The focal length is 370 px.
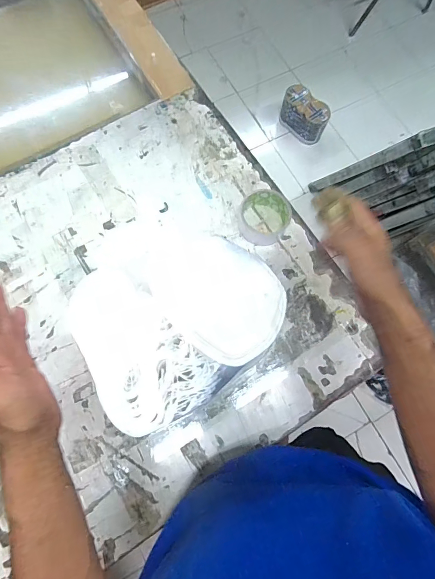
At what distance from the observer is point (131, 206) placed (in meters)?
0.652

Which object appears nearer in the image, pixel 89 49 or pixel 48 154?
pixel 48 154

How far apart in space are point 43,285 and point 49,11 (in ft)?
2.017

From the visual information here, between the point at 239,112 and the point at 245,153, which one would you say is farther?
the point at 239,112

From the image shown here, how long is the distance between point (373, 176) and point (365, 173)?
0.030 metres

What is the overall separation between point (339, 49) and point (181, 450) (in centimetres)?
188.5

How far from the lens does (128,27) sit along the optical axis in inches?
29.27

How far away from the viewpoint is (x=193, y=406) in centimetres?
31.7

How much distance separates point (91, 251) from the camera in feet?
2.052

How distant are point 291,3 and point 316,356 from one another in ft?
6.096

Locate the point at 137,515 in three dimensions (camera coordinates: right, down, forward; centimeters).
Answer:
(-11.3, 32.1, 51.9)

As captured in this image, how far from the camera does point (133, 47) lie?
2.427 feet

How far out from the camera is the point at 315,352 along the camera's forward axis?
1.945ft

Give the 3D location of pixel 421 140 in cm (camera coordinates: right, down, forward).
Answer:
(50.8, -37.2, 90.8)

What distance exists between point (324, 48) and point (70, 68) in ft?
4.655

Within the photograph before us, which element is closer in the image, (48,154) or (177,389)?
(177,389)

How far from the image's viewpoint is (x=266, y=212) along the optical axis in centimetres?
66.3

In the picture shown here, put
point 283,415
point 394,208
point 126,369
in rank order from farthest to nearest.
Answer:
point 394,208, point 283,415, point 126,369

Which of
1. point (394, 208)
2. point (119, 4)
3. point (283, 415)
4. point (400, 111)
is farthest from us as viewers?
point (400, 111)

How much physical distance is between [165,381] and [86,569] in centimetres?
16.1

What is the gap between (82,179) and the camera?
660mm

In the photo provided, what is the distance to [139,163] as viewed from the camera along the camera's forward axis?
2.211 feet

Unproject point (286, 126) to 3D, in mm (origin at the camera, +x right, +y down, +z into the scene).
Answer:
(299, -705, 1574)
